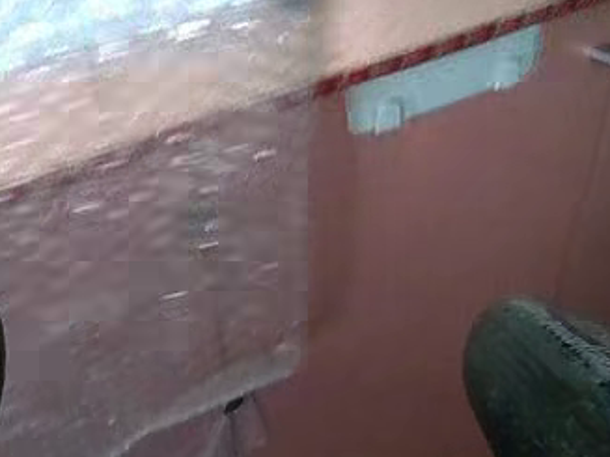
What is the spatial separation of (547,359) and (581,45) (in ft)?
1.701

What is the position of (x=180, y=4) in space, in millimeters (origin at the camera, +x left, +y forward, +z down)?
(53, 318, -94)

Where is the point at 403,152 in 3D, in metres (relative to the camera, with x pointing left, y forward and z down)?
(-0.064, 0.527, -0.051)

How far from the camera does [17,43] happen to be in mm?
294

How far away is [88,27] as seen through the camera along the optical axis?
0.304 m

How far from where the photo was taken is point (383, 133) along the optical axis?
1.659 ft

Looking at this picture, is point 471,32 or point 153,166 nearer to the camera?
point 153,166

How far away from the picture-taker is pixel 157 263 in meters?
0.377

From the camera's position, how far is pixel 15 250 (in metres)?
0.330

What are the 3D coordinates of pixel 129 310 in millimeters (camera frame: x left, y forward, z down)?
(92, 384, 43)

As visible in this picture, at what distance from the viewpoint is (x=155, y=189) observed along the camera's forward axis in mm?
353

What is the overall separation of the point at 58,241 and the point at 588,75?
16.40 inches

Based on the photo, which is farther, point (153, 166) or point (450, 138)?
point (450, 138)

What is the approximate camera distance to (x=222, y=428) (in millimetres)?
552

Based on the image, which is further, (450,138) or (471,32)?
(450,138)

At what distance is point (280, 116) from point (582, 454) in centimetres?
30.4

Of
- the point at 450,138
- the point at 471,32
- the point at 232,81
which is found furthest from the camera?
the point at 450,138

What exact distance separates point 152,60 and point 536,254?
0.463 metres

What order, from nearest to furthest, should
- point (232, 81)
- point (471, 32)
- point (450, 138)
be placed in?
point (232, 81), point (471, 32), point (450, 138)

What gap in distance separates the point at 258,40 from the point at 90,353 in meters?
0.182

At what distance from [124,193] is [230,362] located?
14.6 centimetres

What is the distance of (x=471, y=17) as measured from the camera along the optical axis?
431 mm

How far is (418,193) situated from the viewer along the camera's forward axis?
558 millimetres
